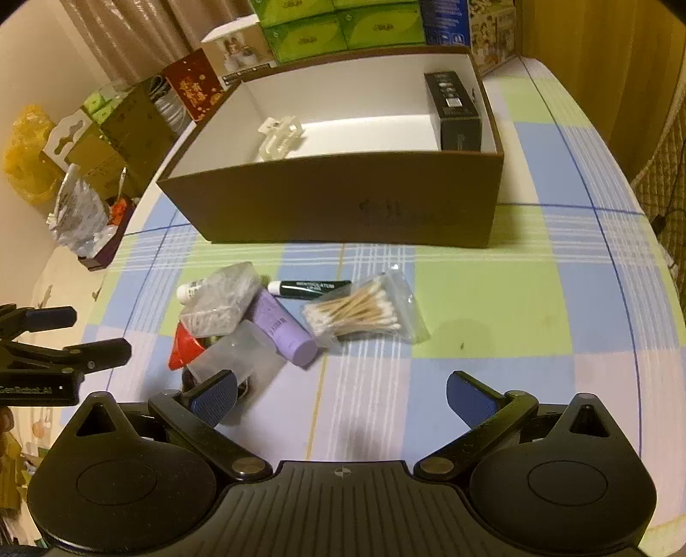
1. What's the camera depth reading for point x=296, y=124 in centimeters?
43.7 cm.
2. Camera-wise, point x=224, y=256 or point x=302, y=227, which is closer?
Point x=302, y=227.
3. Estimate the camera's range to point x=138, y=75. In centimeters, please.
122.3 cm.
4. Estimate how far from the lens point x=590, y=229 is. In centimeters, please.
27.0 cm.
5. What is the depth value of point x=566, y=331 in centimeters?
23.3 cm.
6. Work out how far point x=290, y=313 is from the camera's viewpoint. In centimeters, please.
31.3 cm.
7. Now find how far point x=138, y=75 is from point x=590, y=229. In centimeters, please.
209.3 cm.
